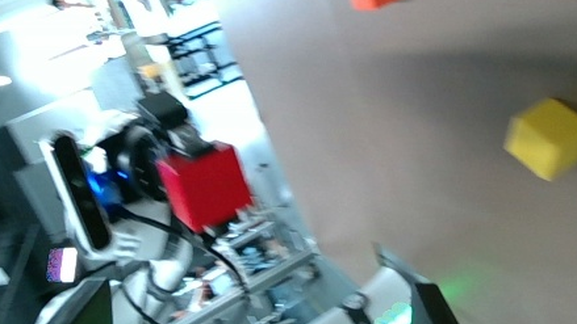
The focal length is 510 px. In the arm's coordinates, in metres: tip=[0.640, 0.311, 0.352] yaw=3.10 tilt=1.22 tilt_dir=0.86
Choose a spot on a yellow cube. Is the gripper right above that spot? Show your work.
Yellow cube: at (550, 137)
Going straight down, the gripper lands: right of the image
Offset right in the image ≈ -0.050 m
Offset up in the image ≈ -0.221 m
Image right, in the arm's axes = (cos(yaw), sin(yaw)) = (cos(3.10), sin(3.10)) = (-0.999, 0.042)
Image up, in the arm's axes = (-sin(yaw), cos(yaw)) = (-0.042, -0.999)
Move = offset right × image right + offset up × image up = -0.050 × (-0.999, 0.042) + (-0.221) × (-0.042, -0.999) = (0.059, 0.219) m
New position = tip + move = (0.640, 0.311) + (0.059, 0.219) = (0.699, 0.530) m
Distance to move = √(0.059² + 0.219²) = 0.227 m
Lined up (within 0.02 m)? 0.227 ≥ 0.02, so no
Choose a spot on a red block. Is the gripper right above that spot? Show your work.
Red block: at (208, 189)
Going straight down, the gripper lands: right of the image
Offset right in the image ≈ -0.133 m
Offset up in the image ≈ -0.167 m
Image right, in the arm's axes = (cos(yaw), sin(yaw)) = (cos(3.10), sin(3.10)) = (-0.999, 0.042)
Image up, in the arm's axes = (-sin(yaw), cos(yaw)) = (-0.042, -0.999)
Move = offset right × image right + offset up × image up = -0.133 × (-0.999, 0.042) + (-0.167) × (-0.042, -0.999) = (0.140, 0.161) m
New position = tip + move = (0.640, 0.311) + (0.140, 0.161) = (0.780, 0.472) m
Distance to move = √(0.140² + 0.161²) = 0.213 m
Lined up (within 0.02 m)? 0.213 ≥ 0.02, so no
